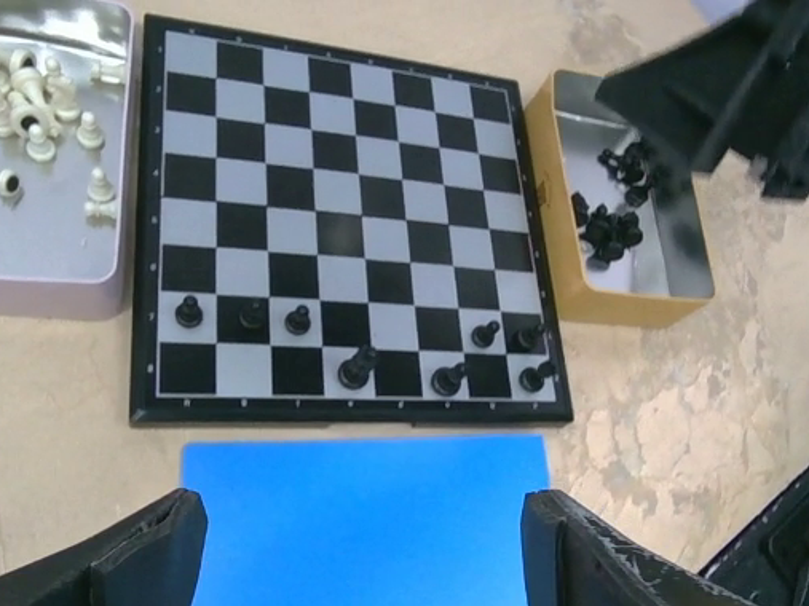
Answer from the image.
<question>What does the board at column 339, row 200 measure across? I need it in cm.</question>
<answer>27.6 cm.</answer>
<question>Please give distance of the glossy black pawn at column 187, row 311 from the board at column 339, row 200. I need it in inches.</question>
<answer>5.3 in.</answer>
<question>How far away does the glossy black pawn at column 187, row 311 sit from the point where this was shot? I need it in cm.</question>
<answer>38.5 cm.</answer>
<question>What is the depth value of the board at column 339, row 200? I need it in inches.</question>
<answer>18.0 in.</answer>
